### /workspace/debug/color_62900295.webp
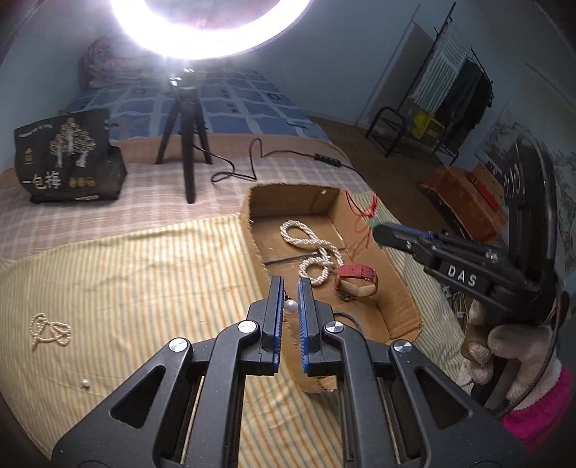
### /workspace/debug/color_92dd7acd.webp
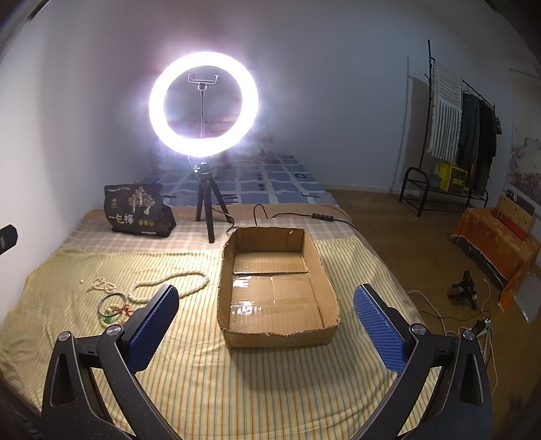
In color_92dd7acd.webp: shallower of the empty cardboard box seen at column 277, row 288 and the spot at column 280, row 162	the empty cardboard box seen at column 277, row 288
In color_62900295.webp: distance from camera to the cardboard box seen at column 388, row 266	282 mm
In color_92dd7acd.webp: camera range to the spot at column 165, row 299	90 mm
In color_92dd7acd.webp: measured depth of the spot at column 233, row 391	208 mm
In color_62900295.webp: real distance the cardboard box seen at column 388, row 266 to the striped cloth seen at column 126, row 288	337 mm
